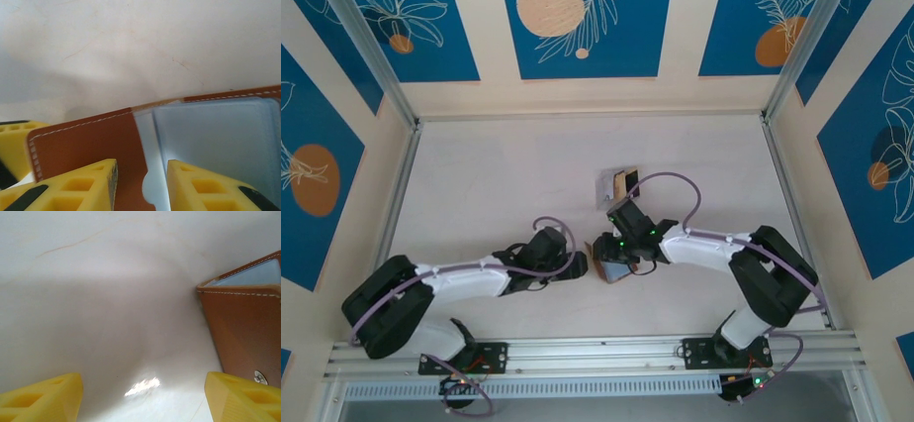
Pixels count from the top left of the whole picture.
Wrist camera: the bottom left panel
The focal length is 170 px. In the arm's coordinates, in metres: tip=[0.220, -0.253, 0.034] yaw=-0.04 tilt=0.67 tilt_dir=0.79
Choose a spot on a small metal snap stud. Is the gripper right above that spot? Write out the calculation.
Small metal snap stud: at (260, 377)
Going straight down, the gripper lands at: (128, 370)
Offset right in the picture ≈ 0.057 m
Offset up in the picture ≈ 0.000 m
Picture right, in the arm's axes = (cos(yaw), sin(yaw)) = (cos(-0.04), sin(-0.04)) = (0.999, -0.040)
Picture up, in the arm's axes = (-sin(yaw), cos(yaw)) = (0.040, 0.999)
Move = offset right × picture right + offset up × picture up = 0.057 × (0.999, -0.040) + 0.000 × (0.040, 0.999) = (0.057, -0.002) m
New position = tip + move = (0.220, -0.253) + (0.057, -0.002) = (0.277, -0.255) m
Length of the move = √(0.057² + (-0.002)²) = 0.057 m
Lined up (within 0.02 m)? 0.057 ≥ 0.02, so no
